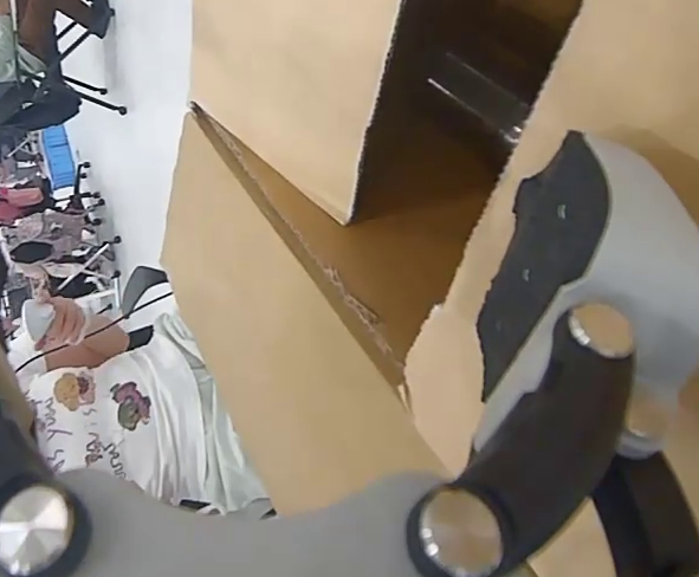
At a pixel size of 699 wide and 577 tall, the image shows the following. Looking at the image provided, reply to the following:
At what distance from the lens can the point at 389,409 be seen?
0.673 ft

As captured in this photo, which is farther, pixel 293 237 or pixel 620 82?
pixel 293 237

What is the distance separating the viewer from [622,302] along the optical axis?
0.084m

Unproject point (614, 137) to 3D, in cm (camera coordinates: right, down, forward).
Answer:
(4.6, -2.6, 10.2)

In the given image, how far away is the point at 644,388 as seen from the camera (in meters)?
0.087

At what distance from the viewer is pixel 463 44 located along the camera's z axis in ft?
0.847

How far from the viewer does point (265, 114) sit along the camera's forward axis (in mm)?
237

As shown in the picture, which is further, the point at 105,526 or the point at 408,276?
the point at 408,276

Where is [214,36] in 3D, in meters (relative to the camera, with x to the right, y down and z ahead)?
(-0.063, -0.112, 0.237)

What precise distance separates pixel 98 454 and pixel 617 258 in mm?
1074

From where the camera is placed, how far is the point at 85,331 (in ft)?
3.614

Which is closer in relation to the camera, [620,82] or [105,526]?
[105,526]

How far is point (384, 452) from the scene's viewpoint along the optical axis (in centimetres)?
21.4

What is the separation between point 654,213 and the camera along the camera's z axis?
0.285ft

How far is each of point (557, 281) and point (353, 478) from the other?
164 mm

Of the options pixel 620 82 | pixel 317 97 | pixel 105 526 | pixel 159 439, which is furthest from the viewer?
pixel 159 439

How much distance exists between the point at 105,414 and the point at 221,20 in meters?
0.959

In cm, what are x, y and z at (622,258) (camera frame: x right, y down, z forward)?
(3.7, -0.4, 8.4)

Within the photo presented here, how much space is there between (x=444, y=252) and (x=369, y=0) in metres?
0.105

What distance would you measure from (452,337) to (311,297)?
70 millimetres

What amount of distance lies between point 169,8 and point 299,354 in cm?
254.5

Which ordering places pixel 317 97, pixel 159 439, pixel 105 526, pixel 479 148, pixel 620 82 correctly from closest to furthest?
pixel 105 526
pixel 620 82
pixel 317 97
pixel 479 148
pixel 159 439

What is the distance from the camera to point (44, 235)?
391.0 centimetres
